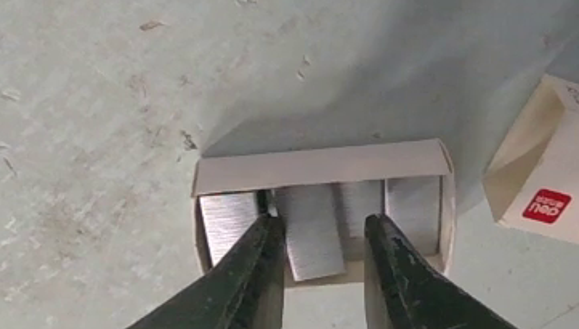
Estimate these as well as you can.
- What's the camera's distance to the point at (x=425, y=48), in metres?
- About 0.142 metres
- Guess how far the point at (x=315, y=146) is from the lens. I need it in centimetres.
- About 15.5 centimetres
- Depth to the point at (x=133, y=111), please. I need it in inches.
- About 5.8 inches
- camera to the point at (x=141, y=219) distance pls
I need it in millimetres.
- About 164 millimetres
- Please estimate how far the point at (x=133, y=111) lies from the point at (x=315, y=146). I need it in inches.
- About 1.6 inches
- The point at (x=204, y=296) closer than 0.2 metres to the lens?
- Yes
